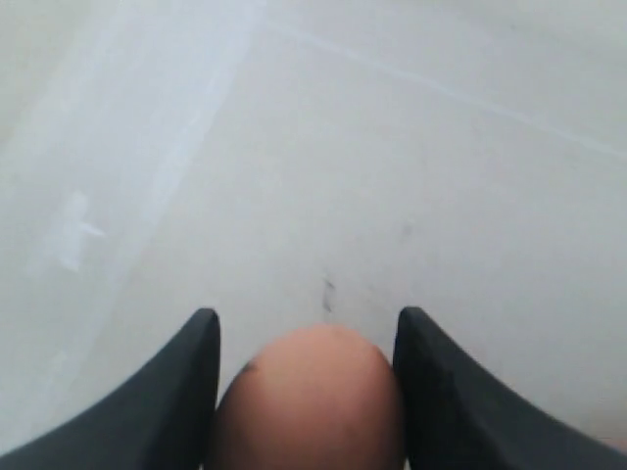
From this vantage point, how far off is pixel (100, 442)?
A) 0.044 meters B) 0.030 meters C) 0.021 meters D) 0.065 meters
D
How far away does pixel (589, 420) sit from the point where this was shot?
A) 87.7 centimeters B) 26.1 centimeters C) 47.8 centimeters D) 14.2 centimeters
D
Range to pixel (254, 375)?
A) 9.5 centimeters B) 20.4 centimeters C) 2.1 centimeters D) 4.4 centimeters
A
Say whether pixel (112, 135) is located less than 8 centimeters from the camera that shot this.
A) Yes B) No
B
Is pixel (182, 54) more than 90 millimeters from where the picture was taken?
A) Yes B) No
A
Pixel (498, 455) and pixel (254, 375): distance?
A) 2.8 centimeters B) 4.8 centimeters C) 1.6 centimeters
B
